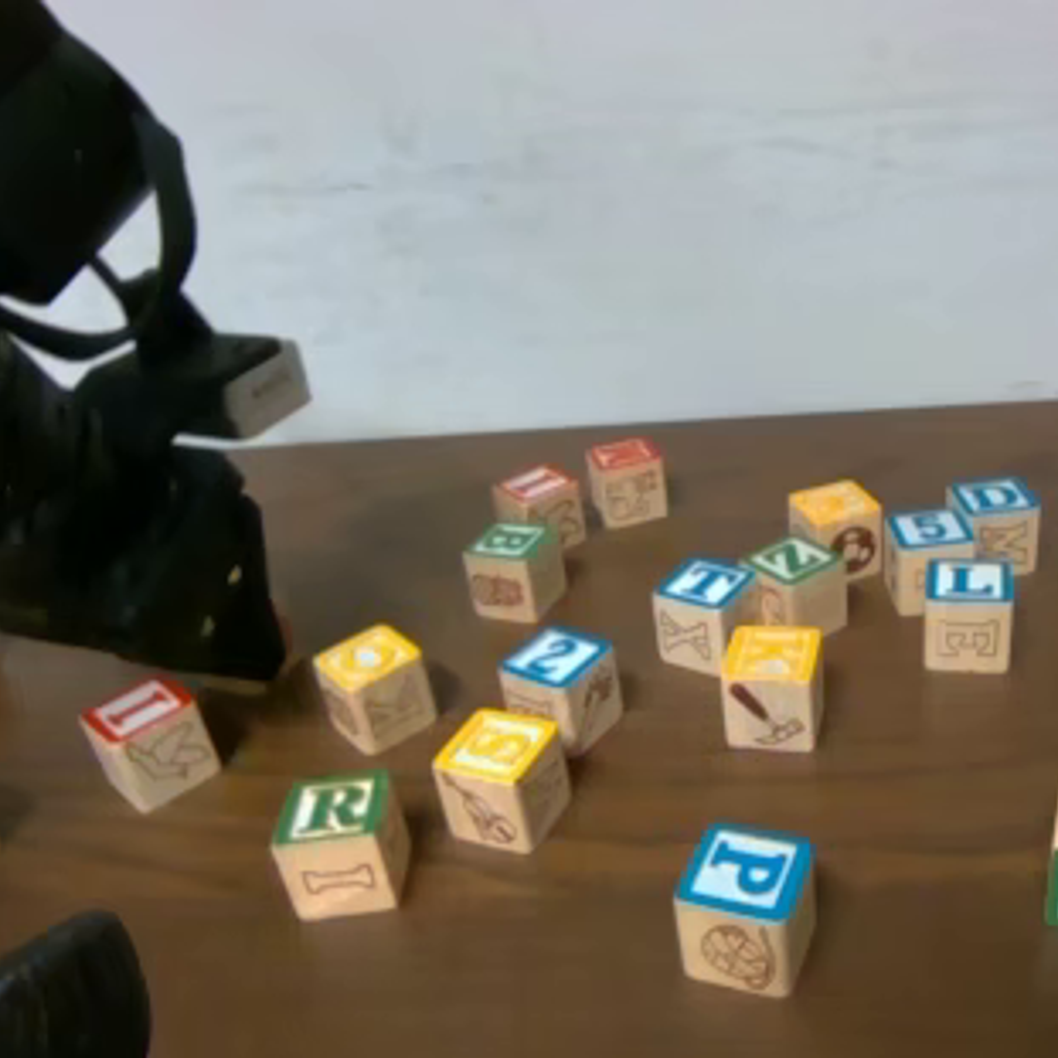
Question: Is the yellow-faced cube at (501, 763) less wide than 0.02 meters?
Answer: no

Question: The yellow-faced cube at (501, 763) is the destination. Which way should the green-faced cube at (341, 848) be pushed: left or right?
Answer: right

